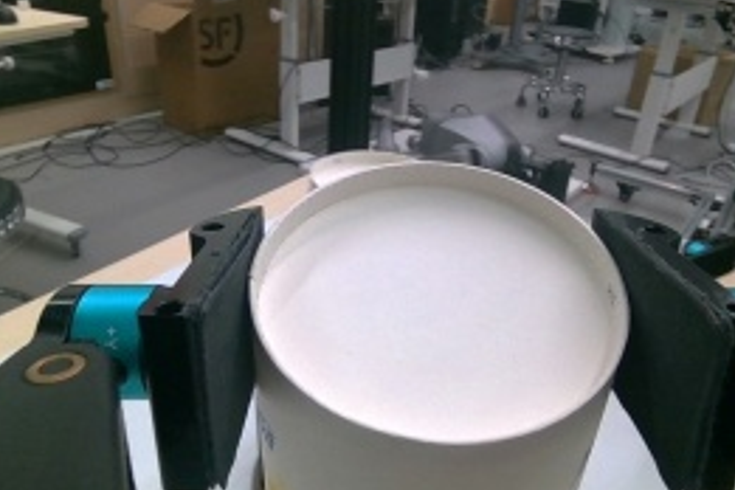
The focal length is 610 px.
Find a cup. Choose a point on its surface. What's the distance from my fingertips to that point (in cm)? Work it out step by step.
Where the fingertips would meet: at (424, 288), depth ~ 11.4 cm
Cup: at (429, 361), depth ~ 8.1 cm
Forward = object depth - fingertip depth = 8.1 - 11.4 = -3.3 cm
Right of the fingertips ~ -0.2 cm
Down from the fingertips ~ 0.8 cm
Distance = sqrt(forward**2 + right**2 + down**2) = sqrt((-3.3)**2 + (-0.2)**2 + 0.8**2) = 3.4 cm
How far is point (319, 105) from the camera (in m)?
2.86
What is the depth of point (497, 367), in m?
0.08
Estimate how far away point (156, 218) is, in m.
1.95
